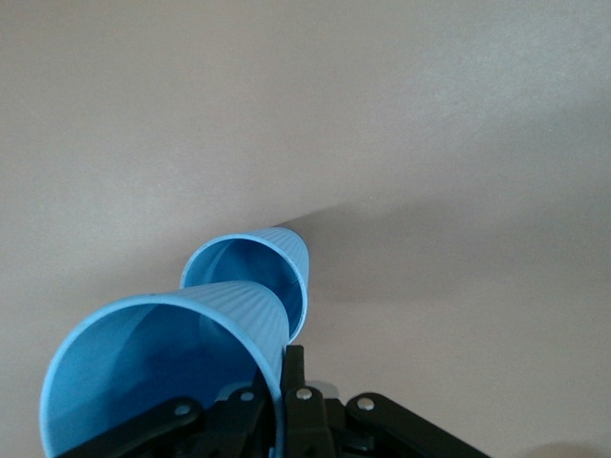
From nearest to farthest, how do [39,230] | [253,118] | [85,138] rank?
[253,118] → [85,138] → [39,230]

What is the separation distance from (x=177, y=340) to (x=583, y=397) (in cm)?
34.4

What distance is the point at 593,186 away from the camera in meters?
0.28

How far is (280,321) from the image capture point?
18.4 cm

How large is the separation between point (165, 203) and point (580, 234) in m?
0.35

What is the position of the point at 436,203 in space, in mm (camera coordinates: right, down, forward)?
(107, -22, 306)

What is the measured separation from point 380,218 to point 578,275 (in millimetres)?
167

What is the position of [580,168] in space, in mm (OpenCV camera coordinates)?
(212, -48, 284)

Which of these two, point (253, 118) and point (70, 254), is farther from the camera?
point (70, 254)

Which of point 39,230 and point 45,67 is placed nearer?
point 45,67

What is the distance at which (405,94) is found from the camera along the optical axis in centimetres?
29.3

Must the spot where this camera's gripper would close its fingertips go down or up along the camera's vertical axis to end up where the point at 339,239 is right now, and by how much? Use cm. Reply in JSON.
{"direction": "up", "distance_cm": 5.2}

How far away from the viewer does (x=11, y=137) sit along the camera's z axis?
352 mm

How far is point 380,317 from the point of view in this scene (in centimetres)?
33.3

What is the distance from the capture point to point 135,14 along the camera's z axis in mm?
312

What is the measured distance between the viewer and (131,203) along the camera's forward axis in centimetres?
34.7

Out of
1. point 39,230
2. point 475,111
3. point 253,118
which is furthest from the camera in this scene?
point 39,230

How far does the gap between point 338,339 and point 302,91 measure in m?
0.22

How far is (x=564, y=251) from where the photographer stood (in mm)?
298

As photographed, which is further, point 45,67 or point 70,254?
point 70,254

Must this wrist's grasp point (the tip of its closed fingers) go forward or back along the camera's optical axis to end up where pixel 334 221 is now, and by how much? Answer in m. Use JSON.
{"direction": "forward", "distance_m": 0.158}

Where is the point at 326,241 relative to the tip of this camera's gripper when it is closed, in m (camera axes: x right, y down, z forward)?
(0.027, -0.050, 0.163)

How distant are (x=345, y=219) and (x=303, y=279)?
0.10 meters

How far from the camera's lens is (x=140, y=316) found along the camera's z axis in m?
0.17

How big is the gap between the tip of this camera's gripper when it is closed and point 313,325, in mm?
184

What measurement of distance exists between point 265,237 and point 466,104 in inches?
7.37

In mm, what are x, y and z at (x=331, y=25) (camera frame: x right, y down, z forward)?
(19, -163, 291)
